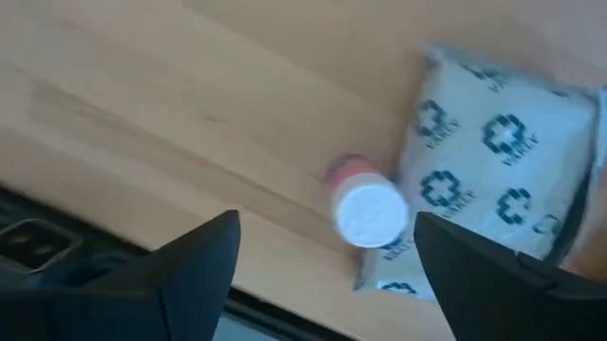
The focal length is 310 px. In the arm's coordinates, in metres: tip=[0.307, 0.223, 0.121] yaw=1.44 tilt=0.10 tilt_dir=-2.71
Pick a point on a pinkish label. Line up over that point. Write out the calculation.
Pinkish label: at (368, 210)
Spot straight below the gripper: (326, 152)
Gap right in the image ≈ 0.019 m
Gap up in the image ≈ -0.012 m
Image right, in the arm's axes = (cos(yaw), sin(yaw)) = (cos(1.44), sin(1.44)) = (0.130, 0.991)
Image up, in the arm's axes = (-sin(yaw), cos(yaw)) = (-0.991, 0.130)
Move = gap right · image right + gap up · image up = 0.019 · (0.130, 0.991) + (-0.012) · (-0.991, 0.130) = (0.014, 0.017) m
New position = tip + move = (0.307, 0.223) + (0.014, 0.017) = (0.321, 0.240) m
Length of the move = √(0.014² + 0.017²) = 0.022 m
Lined up before moving (within 0.02 m)? 0.022 ≥ 0.02, so no
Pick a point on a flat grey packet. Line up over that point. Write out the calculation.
Flat grey packet: at (493, 162)
Spot straight below the gripper: (326, 152)
Gap right in the image ≈ 0.091 m
Gap up in the image ≈ 0.008 m, ignoring height (the point only appears below the landing spot because of the viewpoint)
Image right, in the arm's axes = (cos(yaw), sin(yaw)) = (cos(1.44), sin(1.44)) = (0.130, 0.991)
Image up, in the arm's axes = (-sin(yaw), cos(yaw)) = (-0.991, 0.130)
Move = gap right · image right + gap up · image up = 0.091 · (0.130, 0.991) + 0.008 · (-0.991, 0.130) = (0.004, 0.091) m
New position = tip + move = (0.307, 0.223) + (0.004, 0.091) = (0.311, 0.314) m
Length of the move = √(0.004² + 0.091²) = 0.091 m
Lined up before moving (within 0.02 m)? 0.091 ≥ 0.02, so no
